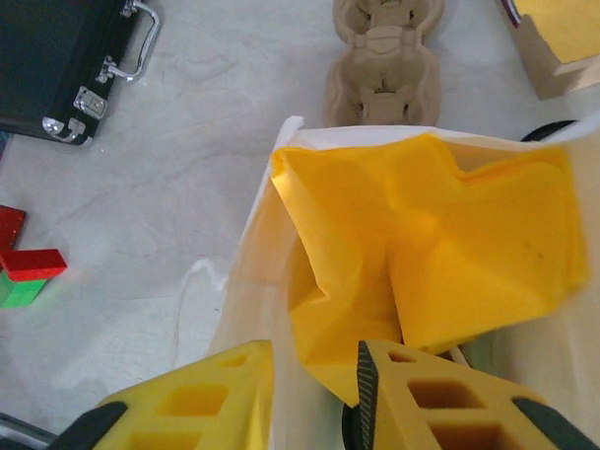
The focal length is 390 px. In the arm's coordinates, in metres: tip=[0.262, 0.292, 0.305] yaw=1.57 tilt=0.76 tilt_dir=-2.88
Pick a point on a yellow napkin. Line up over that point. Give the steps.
Yellow napkin: at (467, 266)
Where the gripper would land: (389, 329)
Error right in the image ~ 0.051 m
Error up in the image ~ 0.034 m
Image right, in the arm's axes = (cos(yaw), sin(yaw)) = (cos(1.57), sin(1.57)) = (0.001, 1.000)
Image up, in the arm's axes = (-sin(yaw), cos(yaw)) = (-1.000, 0.001)
Move = error right * image right + error up * image up = 0.051 * (0.001, 1.000) + 0.034 * (-1.000, 0.001) = (-0.034, 0.051) m
New position = tip + move = (0.262, 0.292) + (-0.034, 0.051) = (0.228, 0.343) m
Length of the move = sqrt((-0.034)**2 + 0.051**2) = 0.061 m
Lined up already (within 0.02 m)? 0.061 >= 0.02, so no
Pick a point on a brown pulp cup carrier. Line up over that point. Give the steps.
Brown pulp cup carrier: at (384, 82)
Where the gripper would land: (389, 329)
Error right in the image ~ 0.012 m
Error up in the image ~ 0.242 m
Image right, in the arm's axes = (cos(yaw), sin(yaw)) = (cos(1.57), sin(1.57)) = (0.001, 1.000)
Image up, in the arm's axes = (-sin(yaw), cos(yaw)) = (-1.000, 0.001)
Move = error right * image right + error up * image up = 0.012 * (0.001, 1.000) + 0.242 * (-1.000, 0.001) = (-0.242, 0.012) m
New position = tip + move = (0.262, 0.292) + (-0.242, 0.012) = (0.020, 0.304) m
Length of the move = sqrt((-0.242)**2 + 0.012**2) = 0.242 m
Lined up already (within 0.02 m)? 0.242 >= 0.02, so no
